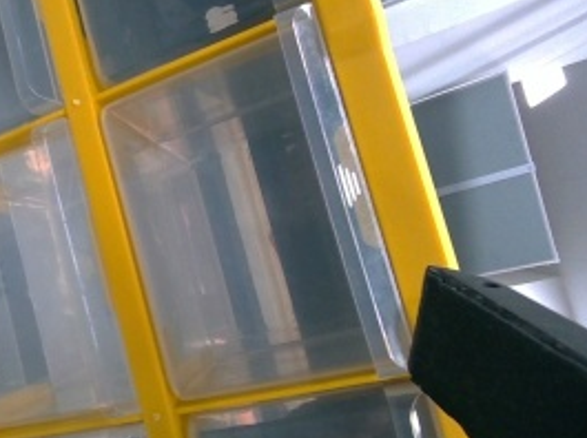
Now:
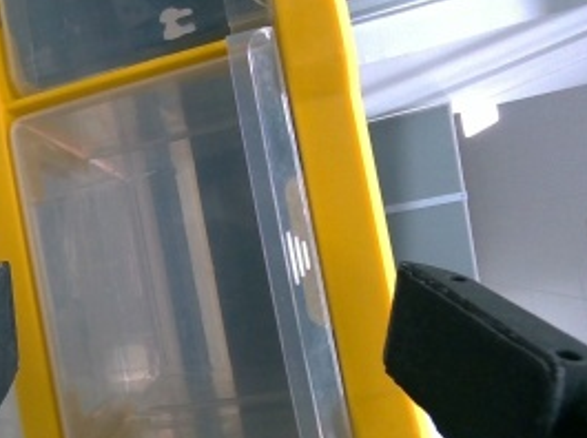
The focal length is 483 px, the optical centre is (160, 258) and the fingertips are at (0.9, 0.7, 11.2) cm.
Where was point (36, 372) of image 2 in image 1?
[137, 315]
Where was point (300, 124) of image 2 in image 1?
[341, 79]
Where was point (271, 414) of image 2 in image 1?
[333, 345]
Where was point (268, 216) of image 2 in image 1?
[321, 154]
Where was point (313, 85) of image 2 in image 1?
[349, 45]
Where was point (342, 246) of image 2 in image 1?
[388, 173]
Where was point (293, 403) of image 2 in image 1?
[355, 305]
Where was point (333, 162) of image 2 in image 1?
[374, 105]
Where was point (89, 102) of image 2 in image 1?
[162, 87]
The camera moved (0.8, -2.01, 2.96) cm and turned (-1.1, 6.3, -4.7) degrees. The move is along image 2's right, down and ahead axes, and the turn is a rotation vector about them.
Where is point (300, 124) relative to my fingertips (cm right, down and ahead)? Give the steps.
Same point in image 1: (341, 79)
Lens distortion: small
Corrected for the turn = (341, 79) rotated by (1.1, -6.3, 4.7) degrees = (297, 88)
Parallax in y = 88 − 124 = -36 px
Pixels from centre = 88 − 258 = -170 px
Depth = (focal length × move down − pixels from centre × move ahead) ÷ parallax = (483 × (-2.01) − (-170) × 2.96) ÷ (-36) = (-970.83 − (-503.2)) ÷ (-36) = -467.63 ÷ (-36) = 13.0 cm
Right of the camera = (x − centre x) × depth ÷ focal length = (300 − 160) × 13.0 ÷ 483 = 3.8 cm
Down from the camera = (y − centre y) × depth ÷ focal length = (124 − 258) × 13.0 ÷ 483 = -3.6 cm
From the fingertips = (right, down, depth) − fingertips = (3.8, -3.6, 13.0) − (0.9, 0.7, 11.2) = (2.9, -4.3, 1.8) cm
Is that point where the fingertips would close? no
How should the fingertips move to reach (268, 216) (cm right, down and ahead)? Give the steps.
Same point in image 1: (321, 154)
Lens distortion: small
Corrected for the turn = (321, 154) rotated by (1.1, -6.3, 4.7) degrees = (272, 159)
Parallax in y = 159 − 216 = -57 px
Pixels from centre = 159 − 258 = -99 px
Depth = (focal length × move down − pixels from centre × move ahead) ÷ parallax = (483 × (-2.01) − (-99) × 2.96) ÷ (-57) = (-970.83 − (-293.04)) ÷ (-57) = -677.79 ÷ (-57) = 11.9 cm
Right of the camera = (x − centre x) × depth ÷ focal length = (268 − 160) × 11.9 ÷ 483 = 2.7 cm
Down from the camera = (y − centre y) × depth ÷ focal length = (216 − 258) × 11.9 ÷ 483 = -1.0 cm
From the fingertips = (right, down, depth) − fingertips = (2.7, -1.0, 11.9) − (0.9, 0.7, 11.2) = (1.8, -1.7, 0.7) cm
Is that point where the fingertips would close? maybe
